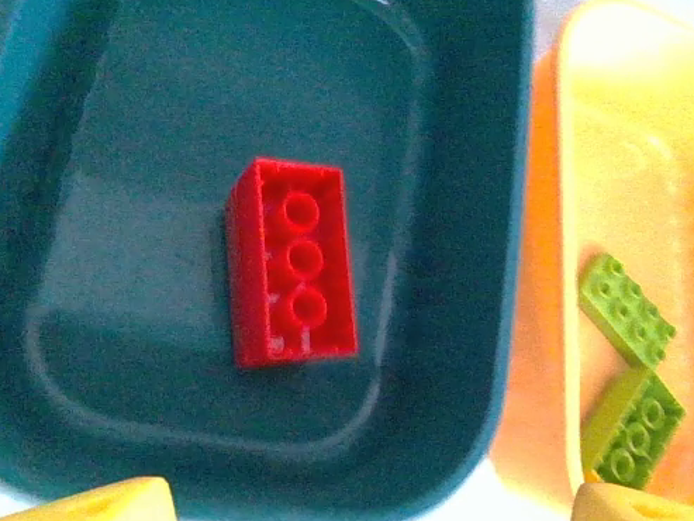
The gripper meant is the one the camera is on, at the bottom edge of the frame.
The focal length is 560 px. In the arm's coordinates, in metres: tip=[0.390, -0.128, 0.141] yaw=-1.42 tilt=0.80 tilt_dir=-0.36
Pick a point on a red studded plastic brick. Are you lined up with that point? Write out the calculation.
Red studded plastic brick: at (285, 214)
Where the gripper would land if lowered vertically: (230, 471)
Error right in the picture ≈ 0.006 m
Error up in the picture ≈ 0.081 m
Picture right, in the arm's axes = (cos(yaw), sin(yaw)) = (cos(-1.42), sin(-1.42)) = (0.150, -0.989)
Picture up, in the arm's axes = (-sin(yaw), cos(yaw)) = (0.989, 0.150)
Move = error right × picture right + error up × picture up = 0.006 × (0.150, -0.989) + 0.081 × (0.989, 0.150) = (0.081, 0.006) m
New position = tip + move = (0.390, -0.128) + (0.081, 0.006) = (0.471, -0.122) m
Distance to move = √(0.081² + 0.006²) = 0.081 m
Lined up (within 0.02 m)? 0.081 ≥ 0.02, so no
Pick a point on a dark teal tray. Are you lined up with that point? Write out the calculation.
Dark teal tray: at (128, 88)
Where the gripper would land if lowered vertically: (230, 471)
Error right in the picture ≈ -0.045 m
Error up in the picture ≈ 0.139 m
Picture right, in the arm's axes = (cos(yaw), sin(yaw)) = (cos(-1.42), sin(-1.42)) = (0.150, -0.989)
Picture up, in the arm's axes = (-sin(yaw), cos(yaw)) = (0.989, 0.150)
Move = error right × picture right + error up × picture up = -0.045 × (0.150, -0.989) + 0.139 × (0.989, 0.150) = (0.131, 0.065) m
New position = tip + move = (0.390, -0.128) + (0.131, 0.065) = (0.521, -0.063) m
Distance to move = √(0.131² + 0.065²) = 0.146 m
Lined up (within 0.02 m)? 0.146 ≥ 0.02, so no
